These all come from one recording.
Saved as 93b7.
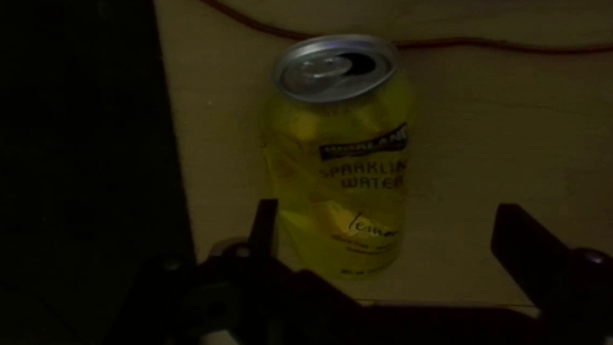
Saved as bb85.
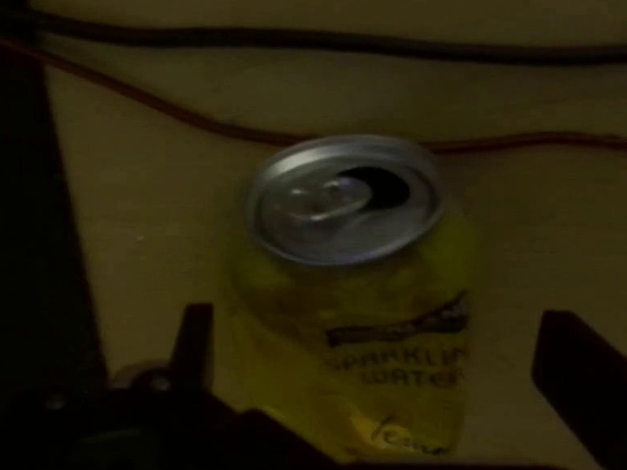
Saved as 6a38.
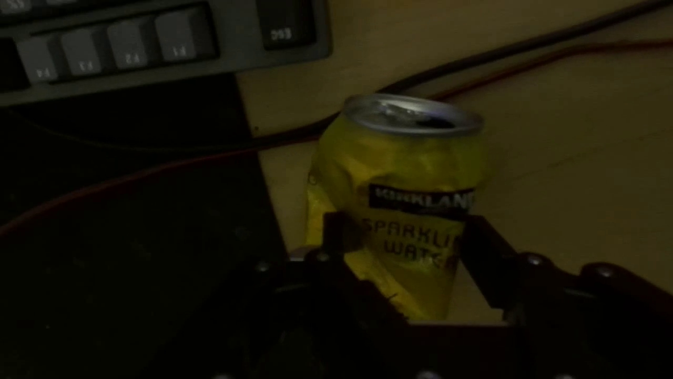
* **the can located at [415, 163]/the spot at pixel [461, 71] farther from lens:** The spot at pixel [461, 71].
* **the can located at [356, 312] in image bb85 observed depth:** 16.2 centimetres.
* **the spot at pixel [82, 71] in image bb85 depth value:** 15.4 centimetres.
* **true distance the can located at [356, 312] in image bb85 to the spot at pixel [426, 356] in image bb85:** 2.4 centimetres.
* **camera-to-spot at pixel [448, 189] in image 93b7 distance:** 25.5 centimetres.
